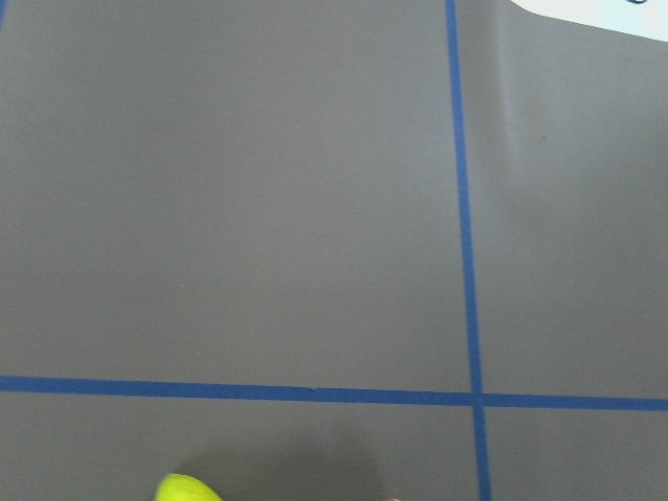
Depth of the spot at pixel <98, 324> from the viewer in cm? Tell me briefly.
Estimated at 34 cm.
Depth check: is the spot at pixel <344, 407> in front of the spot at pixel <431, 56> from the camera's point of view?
Yes.
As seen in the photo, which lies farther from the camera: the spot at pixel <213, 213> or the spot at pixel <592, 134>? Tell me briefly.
Farther: the spot at pixel <592, 134>
